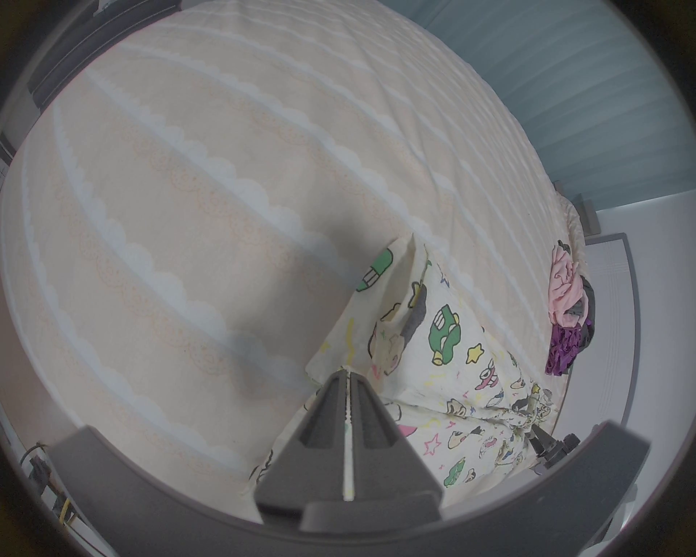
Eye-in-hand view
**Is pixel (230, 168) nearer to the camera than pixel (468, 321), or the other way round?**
Pretty sure it's pixel (230, 168).

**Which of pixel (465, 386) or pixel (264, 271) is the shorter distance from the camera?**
pixel (264, 271)

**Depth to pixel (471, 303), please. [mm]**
Depth: 181mm.

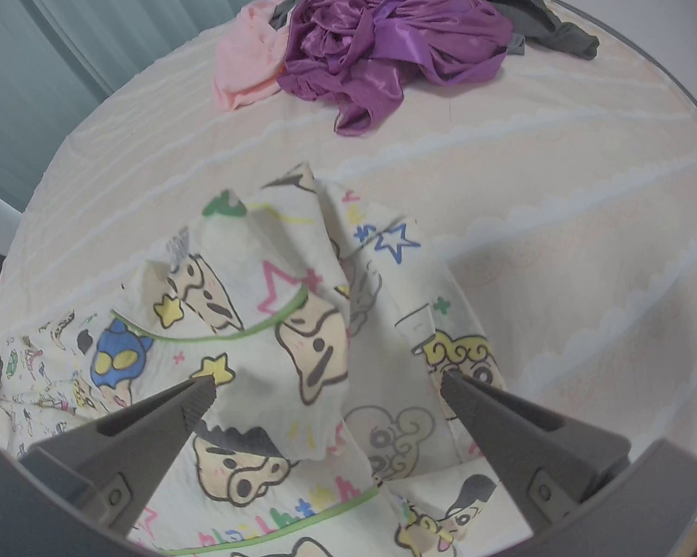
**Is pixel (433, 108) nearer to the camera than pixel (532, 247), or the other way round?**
Pretty sure it's pixel (532, 247).

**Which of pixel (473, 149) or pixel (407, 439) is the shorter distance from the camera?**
pixel (407, 439)

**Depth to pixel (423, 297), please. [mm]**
Depth: 120mm.

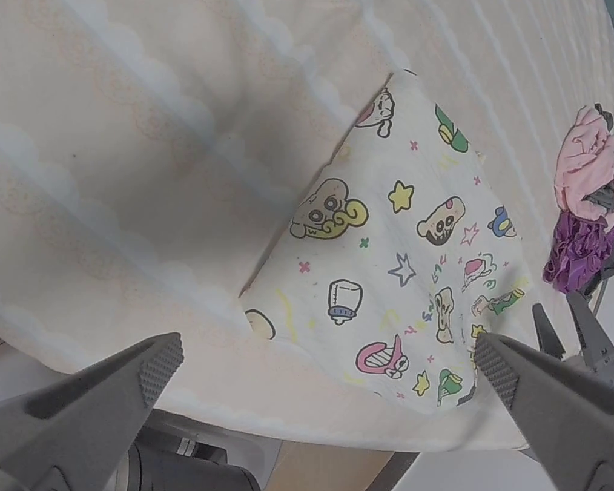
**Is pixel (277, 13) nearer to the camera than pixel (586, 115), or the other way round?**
Pretty sure it's pixel (277, 13).

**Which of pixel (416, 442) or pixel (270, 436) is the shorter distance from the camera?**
pixel (270, 436)

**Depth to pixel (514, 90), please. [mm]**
Depth: 321mm.

